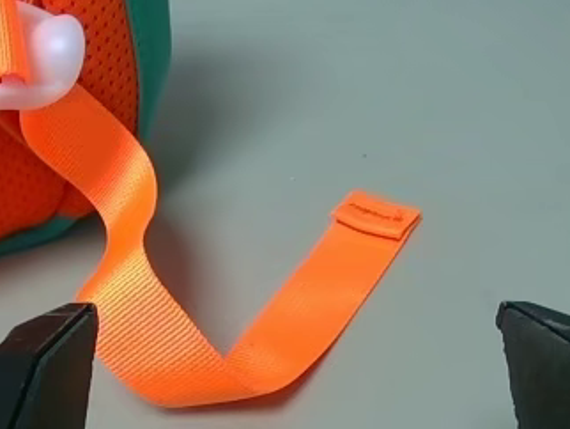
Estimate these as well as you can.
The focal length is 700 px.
1. How far off is point (528, 346) from whoever took this picture? A rough figure will do.
Approx. 115 mm.
2. Between the loose orange strap seen at (271, 323) and point (213, 397), how far is it? A rough figure will do.
Approx. 34 mm.
3. How far is the loose orange strap seen at (271, 323) from me, looking through this camera? A rough figure will do.
Approx. 201 mm.
4. Camera-to-point (354, 305) range? A rough figure will do.
Approx. 204 mm.
5. What's the distance from my viewpoint to point (43, 4)? A rough figure will do.
Approx. 203 mm.
6. Can you measure point (528, 346) to point (105, 101)? A rough figure will do.
Approx. 153 mm.
